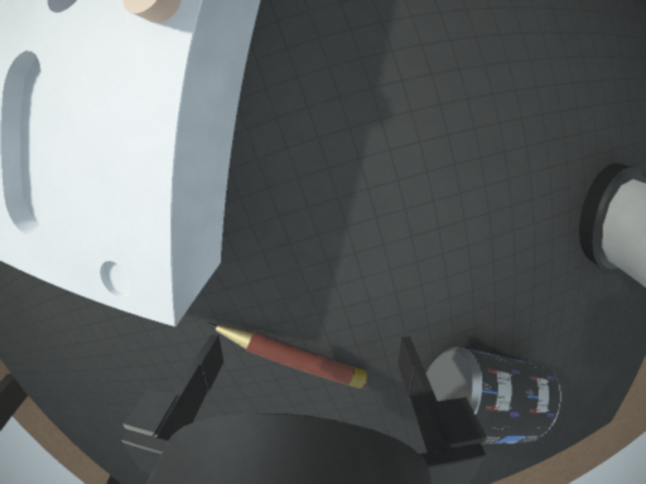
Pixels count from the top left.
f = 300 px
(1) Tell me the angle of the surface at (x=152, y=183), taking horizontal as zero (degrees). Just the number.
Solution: 0
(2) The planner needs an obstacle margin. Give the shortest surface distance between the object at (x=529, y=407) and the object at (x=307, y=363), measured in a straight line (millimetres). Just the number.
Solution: 49
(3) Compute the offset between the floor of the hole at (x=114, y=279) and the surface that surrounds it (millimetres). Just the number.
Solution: 4
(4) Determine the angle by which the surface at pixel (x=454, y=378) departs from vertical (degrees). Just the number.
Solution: 0
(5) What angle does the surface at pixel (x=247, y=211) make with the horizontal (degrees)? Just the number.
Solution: 0
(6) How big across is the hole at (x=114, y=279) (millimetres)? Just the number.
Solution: 20
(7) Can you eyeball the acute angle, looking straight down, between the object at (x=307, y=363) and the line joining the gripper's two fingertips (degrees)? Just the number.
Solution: 25
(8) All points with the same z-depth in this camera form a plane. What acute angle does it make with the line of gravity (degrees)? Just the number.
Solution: 68
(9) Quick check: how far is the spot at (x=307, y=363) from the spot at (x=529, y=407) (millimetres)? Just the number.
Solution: 173
